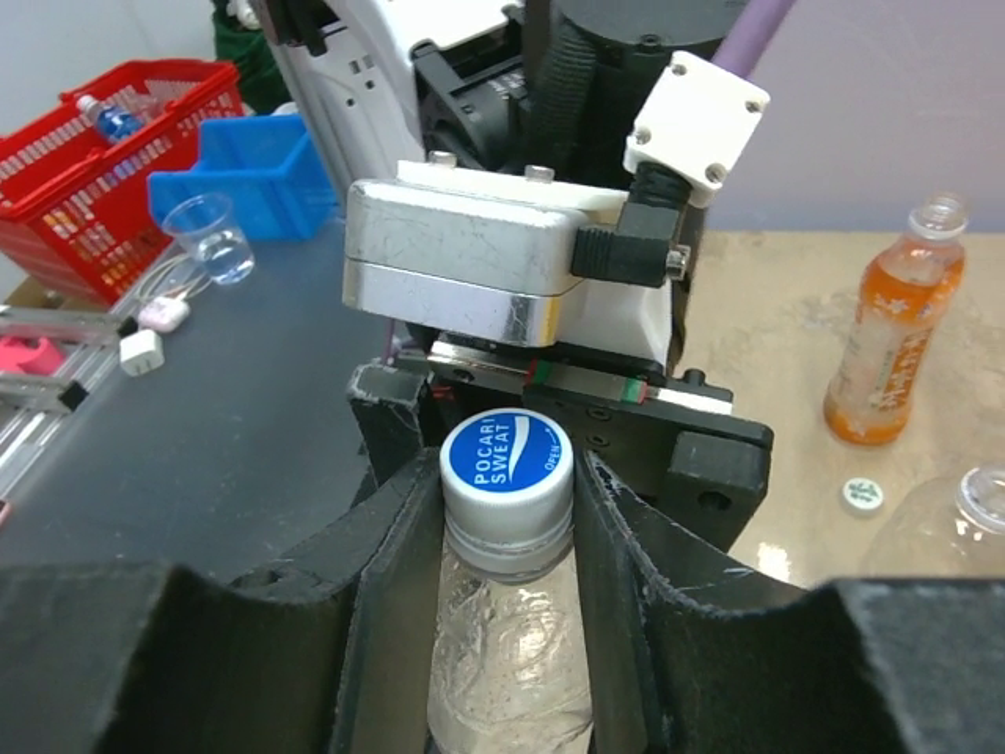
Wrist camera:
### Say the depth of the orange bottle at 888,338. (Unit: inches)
~16.7 inches

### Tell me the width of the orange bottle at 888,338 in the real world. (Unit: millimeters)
~52 millimeters

